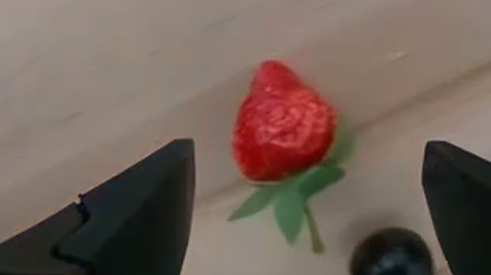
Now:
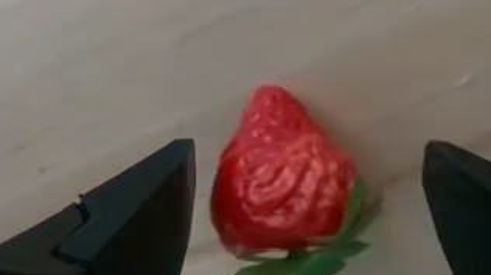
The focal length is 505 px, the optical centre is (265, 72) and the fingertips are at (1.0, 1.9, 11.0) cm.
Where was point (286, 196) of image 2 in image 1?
[294, 126]
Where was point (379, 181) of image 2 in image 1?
[351, 126]
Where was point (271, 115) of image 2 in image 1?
[276, 78]
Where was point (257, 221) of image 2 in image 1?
[273, 144]
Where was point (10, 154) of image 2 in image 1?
[53, 128]
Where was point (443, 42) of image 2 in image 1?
[386, 27]
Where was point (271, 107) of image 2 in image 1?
[275, 73]
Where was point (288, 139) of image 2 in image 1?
[291, 90]
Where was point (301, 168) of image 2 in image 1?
[303, 108]
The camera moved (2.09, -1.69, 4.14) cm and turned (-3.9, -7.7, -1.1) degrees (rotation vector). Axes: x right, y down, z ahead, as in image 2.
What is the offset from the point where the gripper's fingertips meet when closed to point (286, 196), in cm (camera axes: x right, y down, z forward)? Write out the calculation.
In image 1: (294, 126)
Lens distortion: small
Corrected for the turn = (294, 126) rotated by (3.9, 7.7, 1.1) degrees = (362, 93)
Disparity in y = 93 − 196 = -103 px
Pixels from centre = 93 − 72 = 21 px
Depth = (focal length × move down − pixels from centre × move ahead) / disparity = (505 × (-1.69) − 21 × 4.14) / (-103) = (-853.45 − 86.94) / (-103) = -940.39 / (-103) = 9.1 cm
Right of the camera = (x − centre x) × depth / focal length = (286 − 265) × 9.1 / 505 = 0.4 cm
Down from the camera = (y − centre y) × depth / focal length = (196 − 72) × 9.1 / 505 = 2.2 cm
Offset = (right, down, depth) − fingertips = (0.4, 2.2, 9.1) − (1.0, 1.9, 11.0) = (-0.6, 0.3, -1.9) cm
Between the fingers? yes
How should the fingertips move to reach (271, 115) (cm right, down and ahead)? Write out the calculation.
In image 1: (276, 78)
Lens distortion: small
Corrected for the turn = (276, 78) rotated by (3.9, 7.7, 1.1) degrees = (345, 44)
Disparity in x = 345 − 271 = 74 px
Pixels from centre = 345 − 265 = 80 px
Depth = (focal length × move right − pixels from centre × move ahead) / disparity = (505 × 2.09 − 80 × 4.14) / 74 = (1055.45 − 331.2) / 74 = 724.25 / 74 = 9.8 cm
Right of the camera = (x − centre x) × depth / focal length = (271 − 265) × 9.8 / 505 = 0.1 cm
Down from the camera = (y − centre y) × depth / focal length = (115 − 72) × 9.8 / 505 = 0.8 cm
Offset = (right, down, depth) − fingertips = (0.1, 0.8, 9.8) − (1.0, 1.9, 11.0) = (-0.9, -1.1, -1.2) cm
Between the fingers? maybe
